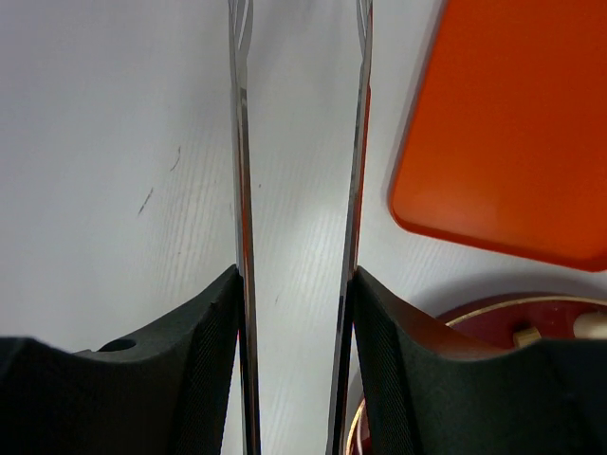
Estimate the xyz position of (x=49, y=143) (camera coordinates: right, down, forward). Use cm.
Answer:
(-18.7, -6.3, 27.0)

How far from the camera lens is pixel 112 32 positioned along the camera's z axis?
24.8 cm

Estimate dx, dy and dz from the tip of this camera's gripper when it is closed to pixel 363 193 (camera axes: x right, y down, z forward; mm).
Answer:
(47, -45, 127)

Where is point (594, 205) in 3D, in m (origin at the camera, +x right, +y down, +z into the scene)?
(0.216, -0.018, 0.274)

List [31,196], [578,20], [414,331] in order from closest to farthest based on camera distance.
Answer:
[414,331] → [578,20] → [31,196]

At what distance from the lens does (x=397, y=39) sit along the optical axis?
0.246 meters

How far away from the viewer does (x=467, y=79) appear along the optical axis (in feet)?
0.822

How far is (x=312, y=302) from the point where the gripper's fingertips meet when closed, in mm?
160

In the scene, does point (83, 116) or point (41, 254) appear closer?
point (83, 116)

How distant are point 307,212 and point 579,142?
0.200m

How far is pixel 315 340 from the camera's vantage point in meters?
0.314

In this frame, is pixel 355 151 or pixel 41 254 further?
pixel 41 254

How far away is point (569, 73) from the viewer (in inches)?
9.78

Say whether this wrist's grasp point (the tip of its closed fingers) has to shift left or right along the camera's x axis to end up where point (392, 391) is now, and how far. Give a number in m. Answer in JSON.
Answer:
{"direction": "right", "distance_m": 0.022}

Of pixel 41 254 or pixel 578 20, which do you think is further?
pixel 41 254

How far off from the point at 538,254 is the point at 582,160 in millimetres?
74

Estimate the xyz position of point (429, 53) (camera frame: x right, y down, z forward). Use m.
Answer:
(0.084, -0.118, 0.248)

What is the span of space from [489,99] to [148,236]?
0.269 metres

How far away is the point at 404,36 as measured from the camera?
24.5 centimetres

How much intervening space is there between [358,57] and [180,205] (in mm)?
166

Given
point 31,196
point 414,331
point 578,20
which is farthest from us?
point 31,196

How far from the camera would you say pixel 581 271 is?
291mm

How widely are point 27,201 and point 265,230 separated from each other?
7.25 inches

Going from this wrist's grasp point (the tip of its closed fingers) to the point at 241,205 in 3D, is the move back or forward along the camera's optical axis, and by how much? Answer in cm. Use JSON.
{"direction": "forward", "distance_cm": 13.2}

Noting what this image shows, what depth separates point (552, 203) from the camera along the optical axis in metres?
0.275

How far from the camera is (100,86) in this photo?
258 millimetres

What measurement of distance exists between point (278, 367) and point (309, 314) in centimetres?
5.9
